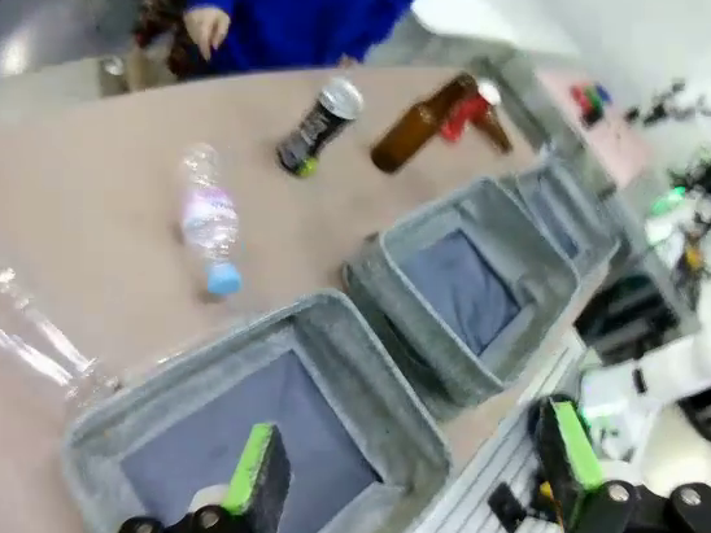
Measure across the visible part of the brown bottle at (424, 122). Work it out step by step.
Actual size ≈ 4.8 cm
Edges: (410, 108), (435, 133)
Size in the image = sqrt((435 - 410)^2 + (133 - 108)^2) = 35 px
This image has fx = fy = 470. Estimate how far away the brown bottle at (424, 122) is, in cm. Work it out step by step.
Distance = focal length * actual size / size in the image = 470 * 4.8 / 35 = 64.5 cm
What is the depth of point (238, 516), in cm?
9.5
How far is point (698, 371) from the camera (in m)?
0.72
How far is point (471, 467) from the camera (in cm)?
71.6
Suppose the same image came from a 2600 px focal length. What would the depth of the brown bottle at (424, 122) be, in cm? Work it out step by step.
Distance = focal length * actual size / size in the image = 2600 * 4.8 / 35 = 356.6 cm
